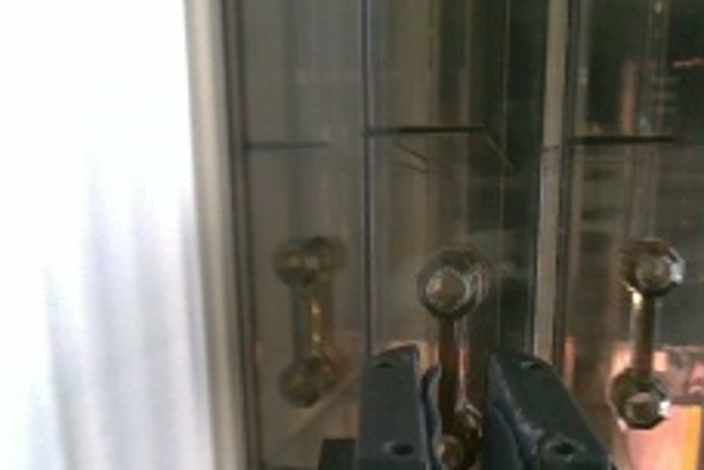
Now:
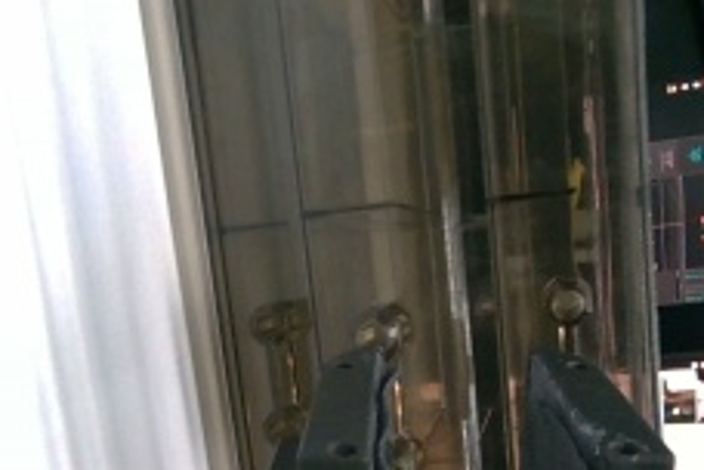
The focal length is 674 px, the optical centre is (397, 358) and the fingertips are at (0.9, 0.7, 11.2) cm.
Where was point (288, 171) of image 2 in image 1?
[335, 85]
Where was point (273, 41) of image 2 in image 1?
out of view
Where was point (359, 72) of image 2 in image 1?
out of view
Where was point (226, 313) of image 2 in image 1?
[244, 246]
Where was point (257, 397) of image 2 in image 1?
[273, 345]
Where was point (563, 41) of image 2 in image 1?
out of view
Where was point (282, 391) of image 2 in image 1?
[304, 340]
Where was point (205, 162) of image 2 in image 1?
[234, 63]
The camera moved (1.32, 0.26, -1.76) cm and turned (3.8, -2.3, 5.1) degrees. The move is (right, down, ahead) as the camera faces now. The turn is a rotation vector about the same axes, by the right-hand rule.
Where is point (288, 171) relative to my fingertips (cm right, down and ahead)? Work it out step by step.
Match in image 1: (335, 85)
Lens distortion: small
With the camera's turn undone = (335, 85) rotated by (-3.8, 2.3, -5.1) degrees = (342, 142)
Disparity in x = 342 - 288 = 54 px
Pixels from centre = 342 - 397 = -55 px
Depth = (focal length × move right - pixels from centre × move ahead) / disparity = (674 × 1.32 - (-55) × (-1.76)) / 54 = (889.68 - 96.8) / 54 = 792.88 / 54 = 14.7 cm
Right of the camera = (x - centre x) × depth / focal length = (288 - 397) × 14.7 / 674 = -2.4 cm
Down from the camera = (y - centre y) × depth / focal length = (171 - 358) × 14.7 / 674 = -4.1 cm
From the fingertips = (right, down, depth) - fingertips = (-2.4, -4.1, 14.7) - (0.9, 0.7, 11.2) = (-3.3, -4.8, 3.5) cm
If I closed now, would that point be between the fingertips? no
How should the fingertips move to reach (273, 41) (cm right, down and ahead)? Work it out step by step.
Match in image 1: out of view, so can't triangulate
Estimated depth ≈ 14.3 cm
Right of the camera = (x - centre x) × depth / focal length = (273 - 397) × 14.3 / 674 = -2.6 cm
Down from the camera = (y - centre y) × depth / focal length = (41 - 358) × 14.3 / 674 = -6.7 cm
From the fingertips = (right, down, depth) - fingertips = (-2.6, -6.7, 14.3) - (0.9, 0.7, 11.2) = (-3.5, -7.4, 3.1) cm
If I closed now, would that point be between the fingertips? no
